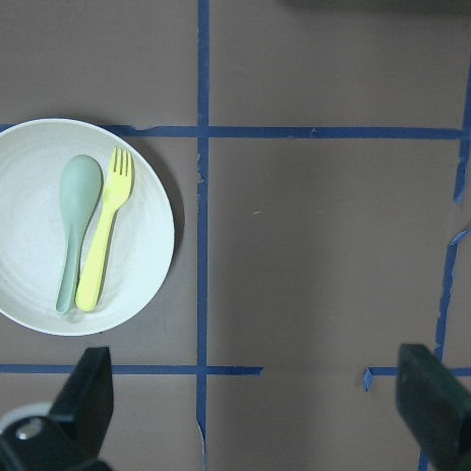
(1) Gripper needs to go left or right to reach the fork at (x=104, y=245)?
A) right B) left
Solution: B
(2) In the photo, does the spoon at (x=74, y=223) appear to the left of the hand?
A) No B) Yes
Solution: B
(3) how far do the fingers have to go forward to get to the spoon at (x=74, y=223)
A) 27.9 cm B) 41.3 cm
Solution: A
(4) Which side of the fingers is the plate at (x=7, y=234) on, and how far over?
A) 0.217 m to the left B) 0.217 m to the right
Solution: A
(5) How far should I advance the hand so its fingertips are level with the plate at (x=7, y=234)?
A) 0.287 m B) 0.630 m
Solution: A
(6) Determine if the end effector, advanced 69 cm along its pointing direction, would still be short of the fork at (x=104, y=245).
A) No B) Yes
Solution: A
